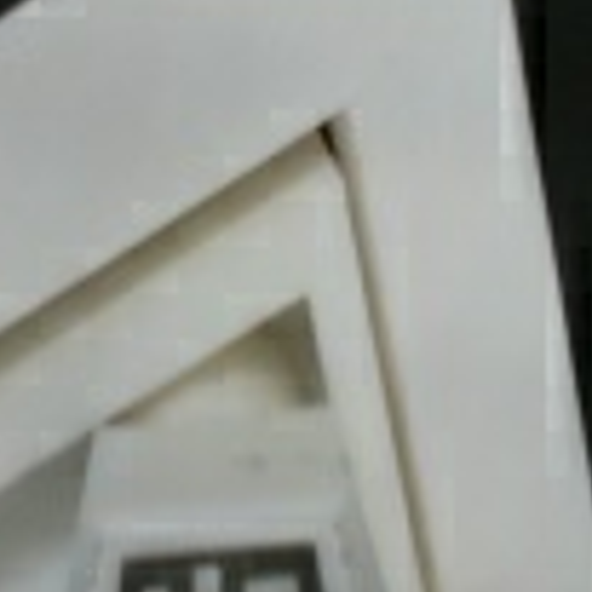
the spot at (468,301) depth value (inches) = 4.3
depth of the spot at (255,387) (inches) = 4.8
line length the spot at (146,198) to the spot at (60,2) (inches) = 0.6
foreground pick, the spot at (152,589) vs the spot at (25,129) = spot at (152,589)
